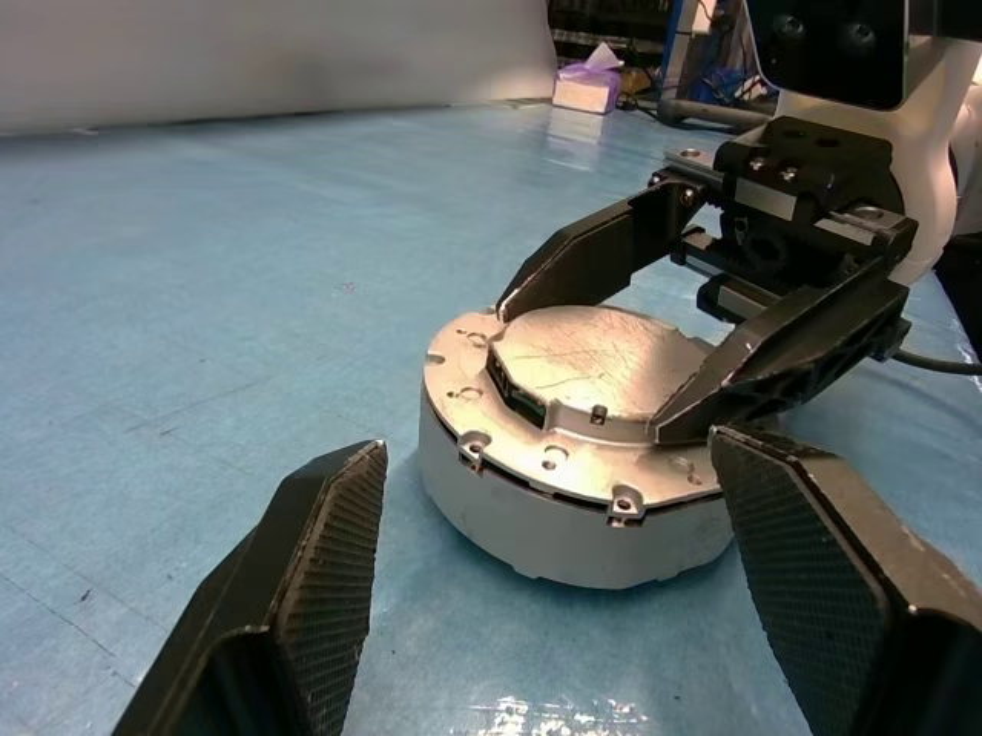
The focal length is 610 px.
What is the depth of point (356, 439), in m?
0.192
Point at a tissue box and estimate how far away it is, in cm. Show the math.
Pixel: (591, 91)
Edge pixels: (555, 82), (619, 95)
Size in the image = sqrt((619 - 555)^2 + (95 - 82)^2) = 65 px
Real size: about 10.8 cm
Distance = focal length * real size / size in the image = 610 * 10.8 / 65 = 101.4 cm
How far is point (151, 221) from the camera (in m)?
0.342
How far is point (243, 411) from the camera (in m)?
0.196
